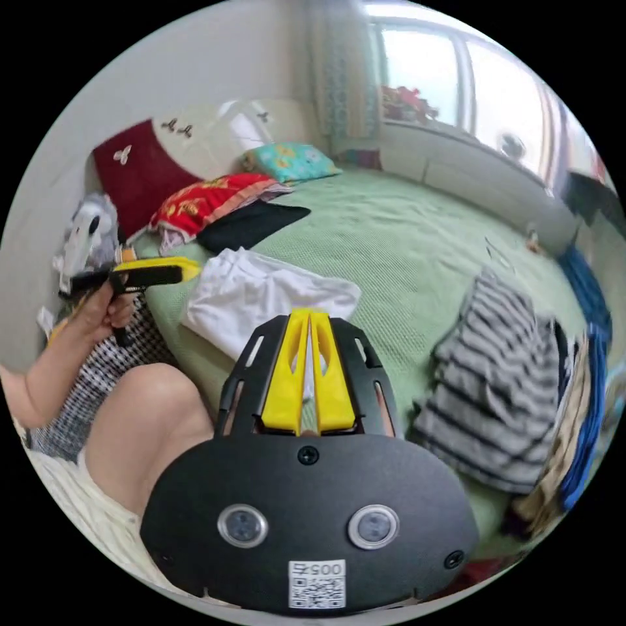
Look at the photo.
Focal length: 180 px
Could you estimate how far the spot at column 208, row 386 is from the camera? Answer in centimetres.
~22.9 cm
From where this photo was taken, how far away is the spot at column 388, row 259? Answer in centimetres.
~33.9 cm
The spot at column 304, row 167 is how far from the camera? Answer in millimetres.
~711 mm
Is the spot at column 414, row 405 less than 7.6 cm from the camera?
no
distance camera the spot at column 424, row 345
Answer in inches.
~9.0 in
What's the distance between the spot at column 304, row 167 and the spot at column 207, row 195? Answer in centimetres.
~49.7 cm
